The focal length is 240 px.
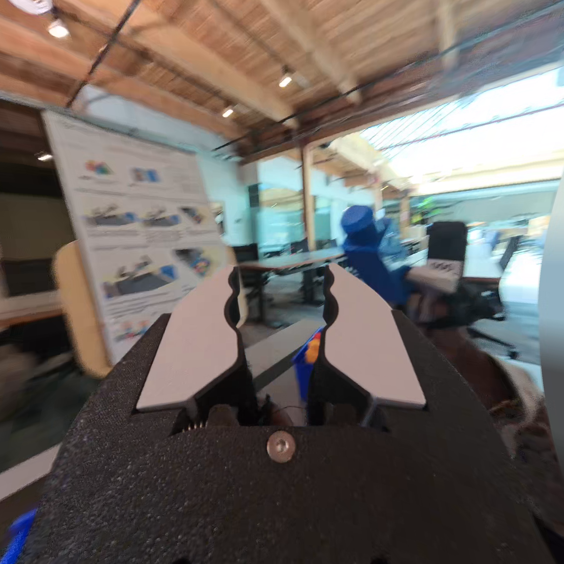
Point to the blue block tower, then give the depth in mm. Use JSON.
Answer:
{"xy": [370, 259], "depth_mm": 189}

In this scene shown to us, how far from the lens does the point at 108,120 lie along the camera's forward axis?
358.2cm

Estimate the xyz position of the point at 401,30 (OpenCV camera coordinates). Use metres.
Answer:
(1.432, -2.994, 2.823)

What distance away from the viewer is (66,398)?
1.685m

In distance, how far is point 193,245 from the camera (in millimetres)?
531

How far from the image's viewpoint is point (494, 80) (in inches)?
118.06

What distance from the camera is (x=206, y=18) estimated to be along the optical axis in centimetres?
256.4

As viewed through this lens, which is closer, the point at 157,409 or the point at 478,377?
the point at 157,409

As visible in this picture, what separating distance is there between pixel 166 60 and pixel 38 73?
1.830 metres

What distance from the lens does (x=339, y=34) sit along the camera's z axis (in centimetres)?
283.2

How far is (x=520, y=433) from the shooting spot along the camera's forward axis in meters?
0.284

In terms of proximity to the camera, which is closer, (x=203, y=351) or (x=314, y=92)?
(x=203, y=351)

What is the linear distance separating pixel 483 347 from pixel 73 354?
10.894 ft

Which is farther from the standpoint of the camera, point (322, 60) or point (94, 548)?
point (322, 60)

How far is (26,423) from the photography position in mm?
1459

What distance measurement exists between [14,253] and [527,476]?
7366 mm

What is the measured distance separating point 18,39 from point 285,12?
2.893 metres

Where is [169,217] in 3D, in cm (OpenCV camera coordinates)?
(-24.1, -13.8, 50.5)
